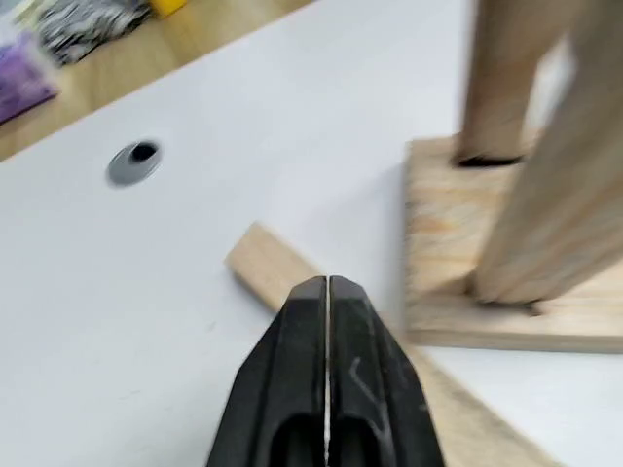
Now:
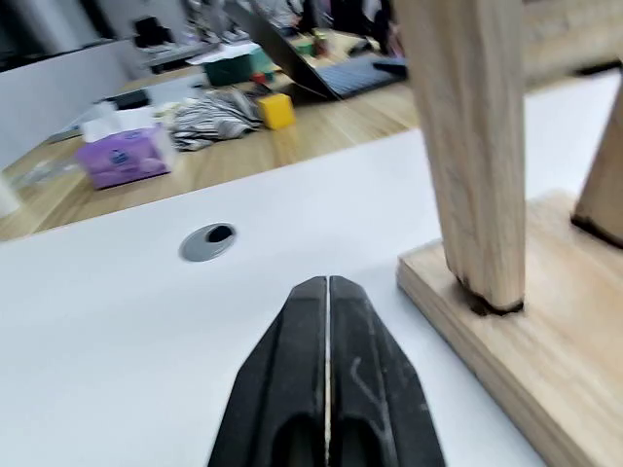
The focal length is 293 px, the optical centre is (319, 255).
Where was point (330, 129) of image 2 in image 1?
[228, 8]
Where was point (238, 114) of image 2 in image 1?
[115, 3]
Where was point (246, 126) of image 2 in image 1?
[130, 19]
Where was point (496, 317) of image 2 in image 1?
moved
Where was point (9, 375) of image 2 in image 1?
out of view
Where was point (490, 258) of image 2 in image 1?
moved
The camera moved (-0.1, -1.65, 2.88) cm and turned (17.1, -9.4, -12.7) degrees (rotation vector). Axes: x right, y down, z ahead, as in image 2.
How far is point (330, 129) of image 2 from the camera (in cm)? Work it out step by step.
Same point in image 1: (228, 8)
Lens distortion: small
With the camera's turn undone = (228, 8) rotated by (-17.1, 9.4, 12.7) degrees = (326, 127)
Disparity in x = 326 − 330 = -4 px, too small to triangulate
Depth ≈ 47.2 cm
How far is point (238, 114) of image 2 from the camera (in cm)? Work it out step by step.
Same point in image 1: (115, 3)
Lens distortion: small
With the camera's turn undone = (115, 3) rotated by (-17.1, 9.4, 12.7) degrees = (244, 115)
Disparity in x = 244 − 238 = 6 px, too small to triangulate
Depth ≈ 56.7 cm
